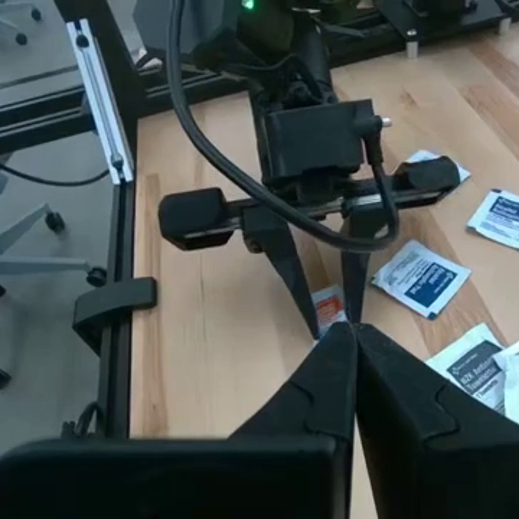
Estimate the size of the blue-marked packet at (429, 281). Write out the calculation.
Real size ≈ 4.9 cm
Edge pixels: (392, 258), (452, 296)
Size in pixels = √((452 − 392)² + (296 − 258)²) = 71 px
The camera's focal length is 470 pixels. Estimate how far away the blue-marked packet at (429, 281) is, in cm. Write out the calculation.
Distance from the camera = focal length × real size / size in pixels = 470 × 4.9 / 71 = 32.4 cm
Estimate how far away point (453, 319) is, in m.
0.295
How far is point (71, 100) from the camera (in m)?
0.507
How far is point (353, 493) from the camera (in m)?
0.240
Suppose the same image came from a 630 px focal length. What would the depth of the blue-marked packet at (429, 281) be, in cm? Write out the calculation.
Distance from the camera = focal length × real size / size in pixels = 630 × 4.9 / 71 = 43.5 cm
